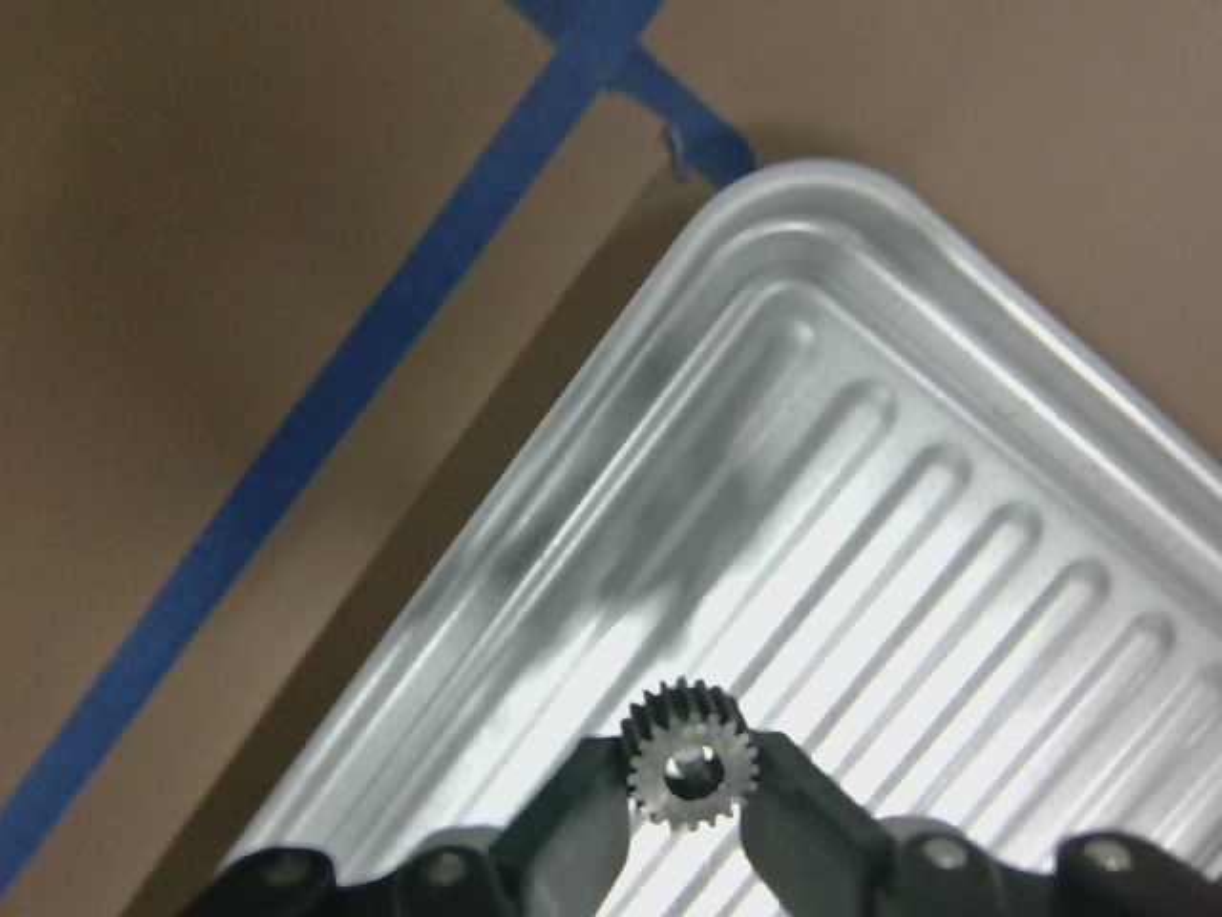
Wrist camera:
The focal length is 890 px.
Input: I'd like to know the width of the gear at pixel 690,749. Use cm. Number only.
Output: 1.9
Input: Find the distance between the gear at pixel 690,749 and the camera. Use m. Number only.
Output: 0.136
